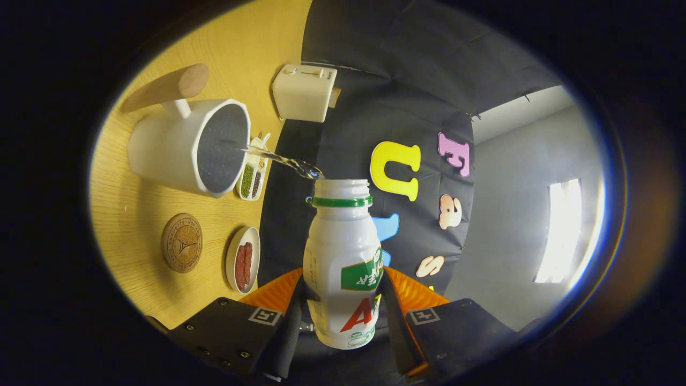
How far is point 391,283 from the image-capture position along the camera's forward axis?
106 mm

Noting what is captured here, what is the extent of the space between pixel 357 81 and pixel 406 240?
3.469 ft

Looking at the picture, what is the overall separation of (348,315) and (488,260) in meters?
1.781

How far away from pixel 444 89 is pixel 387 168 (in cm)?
78.5

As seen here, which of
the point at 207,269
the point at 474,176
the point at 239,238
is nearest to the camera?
the point at 207,269

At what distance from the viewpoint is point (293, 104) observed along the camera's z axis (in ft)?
1.372

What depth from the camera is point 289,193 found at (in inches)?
27.52

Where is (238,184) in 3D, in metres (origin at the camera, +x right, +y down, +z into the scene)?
(-0.228, -0.036, 0.318)

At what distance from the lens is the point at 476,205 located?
1375 millimetres

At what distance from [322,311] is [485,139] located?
6.730ft

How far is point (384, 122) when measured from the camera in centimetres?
83.1

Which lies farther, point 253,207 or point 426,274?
point 426,274

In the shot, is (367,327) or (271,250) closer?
(367,327)

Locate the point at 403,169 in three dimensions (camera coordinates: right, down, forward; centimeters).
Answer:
(28.8, -18.0, 85.5)

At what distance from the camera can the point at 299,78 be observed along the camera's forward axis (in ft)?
1.067

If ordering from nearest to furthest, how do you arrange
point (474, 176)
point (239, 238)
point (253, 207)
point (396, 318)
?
point (396, 318), point (239, 238), point (253, 207), point (474, 176)

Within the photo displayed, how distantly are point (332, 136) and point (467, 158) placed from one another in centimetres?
97.0

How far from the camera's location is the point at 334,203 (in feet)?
0.327

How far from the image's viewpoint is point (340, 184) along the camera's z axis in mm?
100

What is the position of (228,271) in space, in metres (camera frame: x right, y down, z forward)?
(-0.236, 0.162, 0.262)

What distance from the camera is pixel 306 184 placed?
719mm

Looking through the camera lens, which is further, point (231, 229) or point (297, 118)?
point (297, 118)

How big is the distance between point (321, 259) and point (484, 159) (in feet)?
6.412
